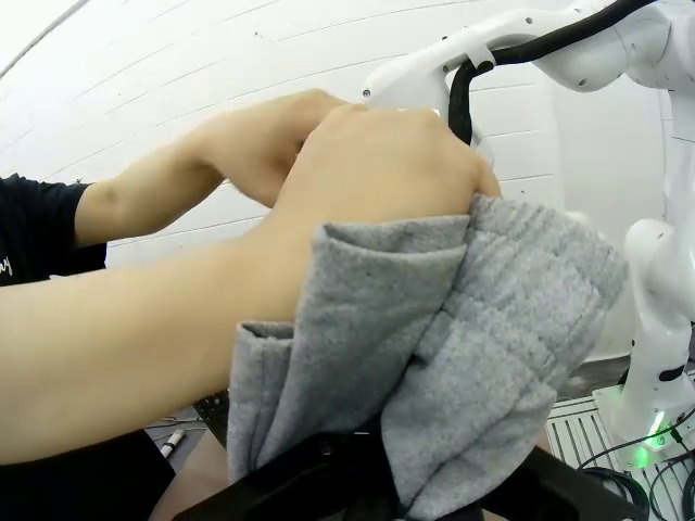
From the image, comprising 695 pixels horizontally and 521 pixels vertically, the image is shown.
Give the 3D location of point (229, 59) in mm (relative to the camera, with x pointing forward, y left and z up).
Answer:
(1569, 530, 944)

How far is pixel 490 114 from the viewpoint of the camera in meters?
1.45

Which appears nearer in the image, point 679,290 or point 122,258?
point 679,290

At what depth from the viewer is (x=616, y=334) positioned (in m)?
1.64

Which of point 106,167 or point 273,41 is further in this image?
point 106,167

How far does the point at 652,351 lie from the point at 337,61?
1.53m

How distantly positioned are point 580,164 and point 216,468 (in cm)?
168.1

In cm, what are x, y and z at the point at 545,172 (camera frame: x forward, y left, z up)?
(148.3, -84.8, 39.7)

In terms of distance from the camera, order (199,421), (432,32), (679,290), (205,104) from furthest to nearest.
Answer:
1. (199,421)
2. (205,104)
3. (432,32)
4. (679,290)

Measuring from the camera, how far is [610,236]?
4.925 feet

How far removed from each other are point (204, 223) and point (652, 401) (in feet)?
6.19

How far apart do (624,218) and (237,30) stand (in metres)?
1.96

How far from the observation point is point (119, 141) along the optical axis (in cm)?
180.5

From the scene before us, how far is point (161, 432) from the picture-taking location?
1888mm

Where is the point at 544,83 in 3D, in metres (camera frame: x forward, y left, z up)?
(1.352, -0.821, 0.754)

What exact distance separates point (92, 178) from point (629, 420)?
255.0 centimetres

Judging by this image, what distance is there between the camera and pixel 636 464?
1.610 ft

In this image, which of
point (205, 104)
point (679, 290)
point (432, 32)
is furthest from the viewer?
point (205, 104)

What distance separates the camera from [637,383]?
0.52 m

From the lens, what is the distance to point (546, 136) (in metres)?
1.43

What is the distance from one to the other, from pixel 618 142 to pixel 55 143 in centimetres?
304.1

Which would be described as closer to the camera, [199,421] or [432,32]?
[432,32]

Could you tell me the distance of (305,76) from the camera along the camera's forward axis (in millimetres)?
1552
